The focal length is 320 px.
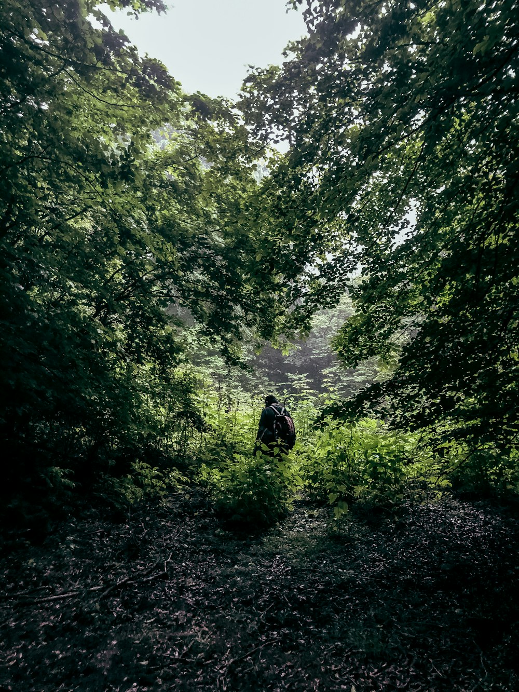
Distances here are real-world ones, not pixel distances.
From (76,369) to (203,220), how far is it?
144 inches

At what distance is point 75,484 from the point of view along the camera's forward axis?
498cm

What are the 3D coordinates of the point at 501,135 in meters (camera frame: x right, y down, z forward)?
(2.20, -1.91, 2.90)

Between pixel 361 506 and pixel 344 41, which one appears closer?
pixel 344 41

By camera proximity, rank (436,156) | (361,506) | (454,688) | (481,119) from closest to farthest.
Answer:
1. (454,688)
2. (481,119)
3. (436,156)
4. (361,506)

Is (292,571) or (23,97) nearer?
(23,97)

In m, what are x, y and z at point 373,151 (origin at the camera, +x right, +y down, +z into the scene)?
(1.23, -2.09, 3.44)

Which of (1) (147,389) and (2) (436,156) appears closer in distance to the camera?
(2) (436,156)

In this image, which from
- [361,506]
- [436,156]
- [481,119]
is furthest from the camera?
[361,506]

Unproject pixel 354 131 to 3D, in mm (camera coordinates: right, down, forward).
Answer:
(1114, -2520, 3756)

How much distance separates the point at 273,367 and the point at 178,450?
23.4 m

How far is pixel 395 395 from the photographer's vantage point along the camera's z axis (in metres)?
3.72

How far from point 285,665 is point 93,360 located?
13.4 feet

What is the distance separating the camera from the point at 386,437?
17.6 feet

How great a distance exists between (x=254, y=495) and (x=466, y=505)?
354 cm

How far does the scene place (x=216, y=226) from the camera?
634 centimetres

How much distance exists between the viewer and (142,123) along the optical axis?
4.25 m

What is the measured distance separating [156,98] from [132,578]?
6095 millimetres

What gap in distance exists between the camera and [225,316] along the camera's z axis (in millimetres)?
6543

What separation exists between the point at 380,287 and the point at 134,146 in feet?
12.2

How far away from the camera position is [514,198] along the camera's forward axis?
2.90m

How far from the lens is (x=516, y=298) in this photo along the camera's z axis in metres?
3.06

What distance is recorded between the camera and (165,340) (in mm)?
6062
